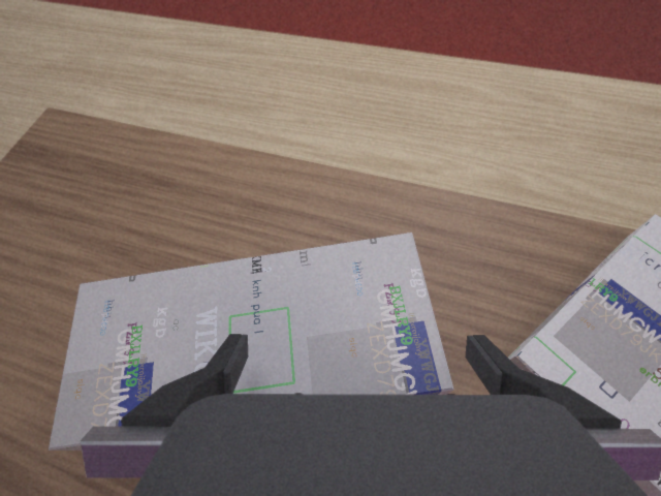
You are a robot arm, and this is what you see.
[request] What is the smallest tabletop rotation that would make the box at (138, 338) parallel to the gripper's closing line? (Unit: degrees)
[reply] Roughly 8°.
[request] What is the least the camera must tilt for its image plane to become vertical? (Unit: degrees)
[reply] Roughly 62°.
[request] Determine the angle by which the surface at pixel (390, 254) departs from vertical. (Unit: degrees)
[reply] Roughly 90°.
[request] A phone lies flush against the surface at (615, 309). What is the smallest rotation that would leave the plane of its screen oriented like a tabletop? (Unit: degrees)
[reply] Roughly 0°.
